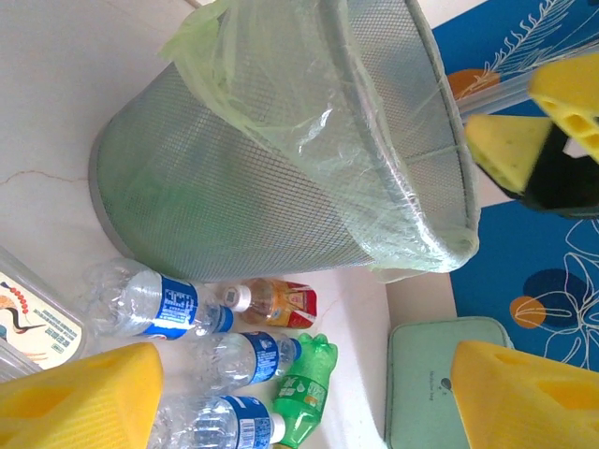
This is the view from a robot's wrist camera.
Q1. Estimate the camera's range to the spot at pixel (244, 164).
1: 5.3 inches 2: 8.9 inches
A1. 2

Q2. What is the distance between the spot at pixel (195, 85) and the spot at pixel (111, 305), measured point to point?
1: 6.8 inches 2: 13.3 inches 3: 3.5 inches 4: 26.2 inches
A2. 1

Q3. How far from the camera would you say the spot at pixel (122, 45) is?
1: 15.8 inches 2: 23.2 inches
A3. 1

Q4. quick q: the spot at pixel (165, 309) farther from cam than the spot at pixel (490, 309)?
1: Yes 2: No
A4. 2

Q5. Work out which of the spot at pixel (399, 62) and the spot at pixel (195, 85) is closer to the camera.
1: the spot at pixel (195, 85) 2: the spot at pixel (399, 62)
A5. 1

Q6. Camera-to-spot at pixel (111, 305) range?
1: 5.4 inches 2: 10.8 inches 3: 2.7 inches 4: 21.8 inches
A6. 2

Q7. what is distance between the spot at pixel (399, 62) and the spot at pixel (165, 309)
1: 12.8 inches 2: 20.8 inches
A7. 1

